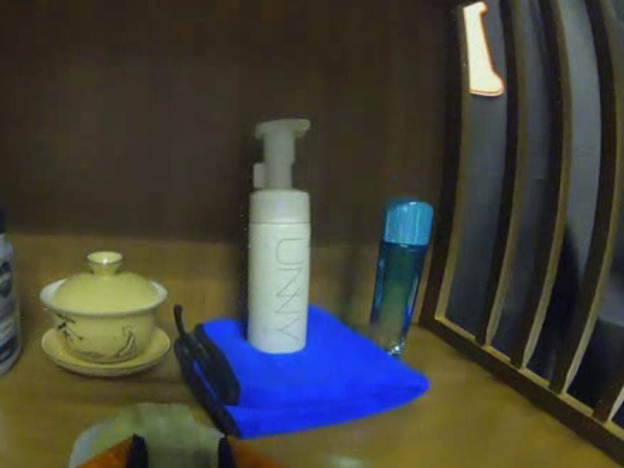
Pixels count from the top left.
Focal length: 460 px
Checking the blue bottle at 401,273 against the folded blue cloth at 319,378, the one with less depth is the folded blue cloth.
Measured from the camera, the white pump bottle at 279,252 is 30.6cm away.
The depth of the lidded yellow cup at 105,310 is 23.6cm.
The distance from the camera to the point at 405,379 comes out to 27.4cm.
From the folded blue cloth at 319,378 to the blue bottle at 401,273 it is 10.8cm.
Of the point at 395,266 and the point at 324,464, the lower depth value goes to the point at 324,464.
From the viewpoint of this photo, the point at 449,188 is 42.2cm away.
